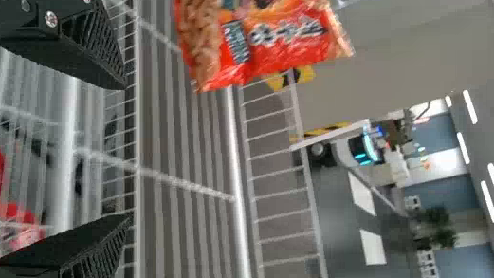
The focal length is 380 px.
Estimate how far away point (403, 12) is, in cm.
150.5
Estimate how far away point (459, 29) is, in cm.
153.6
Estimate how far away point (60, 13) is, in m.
0.122
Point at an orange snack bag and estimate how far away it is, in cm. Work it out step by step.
Position in the image: (270, 22)
Edge pixels: (178, 31), (329, 5)
Apparent size = √((329 - 178)² + (31 - 5)²) = 153 px
Real size ≈ 19.4 cm
Depth = focal length · real size / apparent size = 380 · 19.4 / 153 = 48.2 cm
